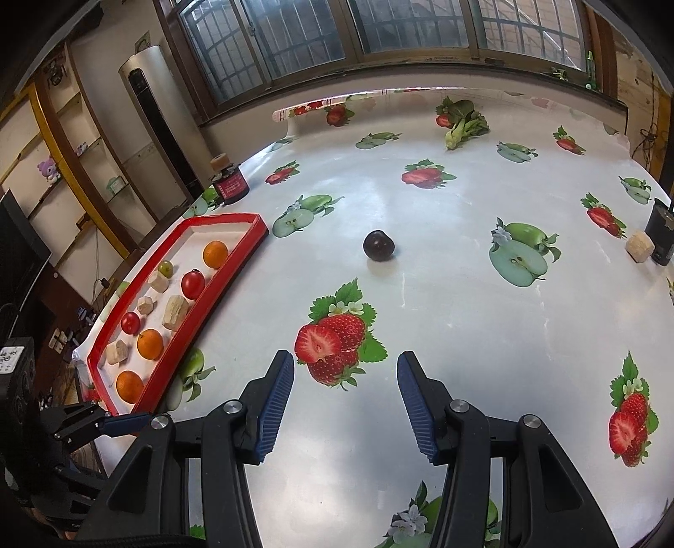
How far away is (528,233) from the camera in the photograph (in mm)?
216

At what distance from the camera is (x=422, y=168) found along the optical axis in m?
0.335

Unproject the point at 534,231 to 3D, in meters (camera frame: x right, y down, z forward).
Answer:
(0.202, -0.063, 0.216)

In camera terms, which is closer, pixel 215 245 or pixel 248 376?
pixel 248 376

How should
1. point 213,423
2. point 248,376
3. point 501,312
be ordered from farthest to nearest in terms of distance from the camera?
1. point 248,376
2. point 501,312
3. point 213,423

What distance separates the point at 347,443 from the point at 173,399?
0.591ft

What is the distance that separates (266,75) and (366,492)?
1958 millimetres

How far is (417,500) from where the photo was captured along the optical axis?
115 millimetres

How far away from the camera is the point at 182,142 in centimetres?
140.7

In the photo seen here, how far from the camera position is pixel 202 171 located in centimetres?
166.4

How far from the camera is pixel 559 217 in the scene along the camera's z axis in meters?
0.217

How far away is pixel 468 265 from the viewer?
0.698 feet

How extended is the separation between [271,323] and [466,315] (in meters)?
0.167

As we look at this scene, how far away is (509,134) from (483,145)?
9.7 cm

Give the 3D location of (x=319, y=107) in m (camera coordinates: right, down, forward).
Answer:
(-0.055, -0.403, 0.468)

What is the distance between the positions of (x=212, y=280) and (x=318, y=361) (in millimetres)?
145

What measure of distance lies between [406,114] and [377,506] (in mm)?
641

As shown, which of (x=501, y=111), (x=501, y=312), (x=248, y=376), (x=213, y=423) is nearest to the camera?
(x=213, y=423)

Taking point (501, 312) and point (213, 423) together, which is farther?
point (501, 312)

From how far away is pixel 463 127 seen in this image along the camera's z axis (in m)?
0.356

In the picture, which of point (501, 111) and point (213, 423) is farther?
point (501, 111)

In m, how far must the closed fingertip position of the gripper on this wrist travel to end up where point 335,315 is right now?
0.090

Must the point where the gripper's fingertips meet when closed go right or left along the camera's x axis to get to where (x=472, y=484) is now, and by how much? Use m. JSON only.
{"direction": "right", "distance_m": 0.030}

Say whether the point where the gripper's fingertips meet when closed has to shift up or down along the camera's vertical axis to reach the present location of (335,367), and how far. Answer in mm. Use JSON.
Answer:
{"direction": "down", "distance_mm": 21}

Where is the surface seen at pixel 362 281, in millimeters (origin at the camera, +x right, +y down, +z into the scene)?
(17, -8, 233)

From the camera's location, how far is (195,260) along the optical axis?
338 mm

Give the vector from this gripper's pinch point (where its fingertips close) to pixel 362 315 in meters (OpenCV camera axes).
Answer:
(0.014, -0.016, 0.082)
